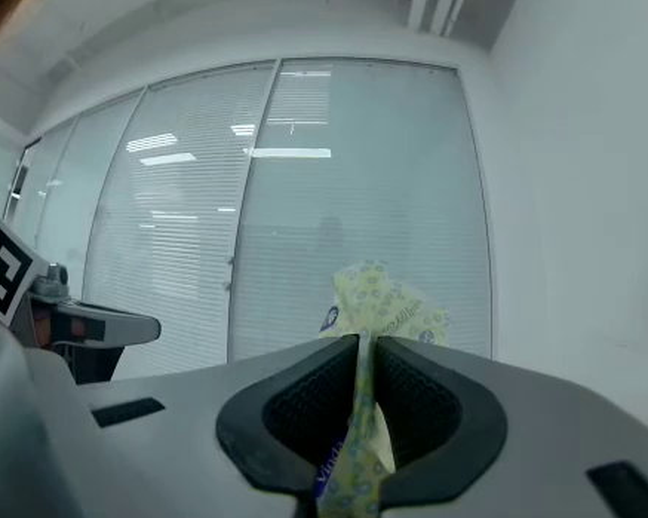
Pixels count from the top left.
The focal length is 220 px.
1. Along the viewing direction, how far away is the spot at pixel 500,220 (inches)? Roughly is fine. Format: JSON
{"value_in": 30}
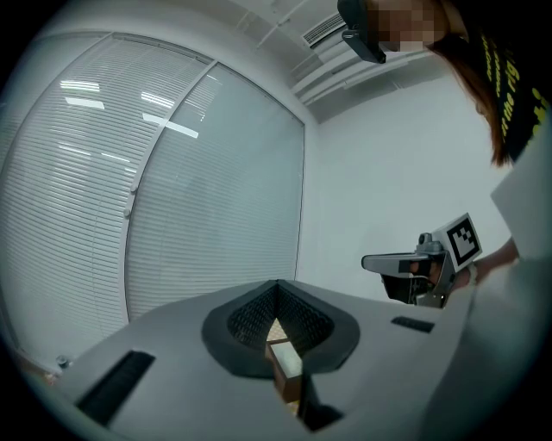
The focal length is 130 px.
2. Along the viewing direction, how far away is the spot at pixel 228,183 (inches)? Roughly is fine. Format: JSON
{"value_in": 28}
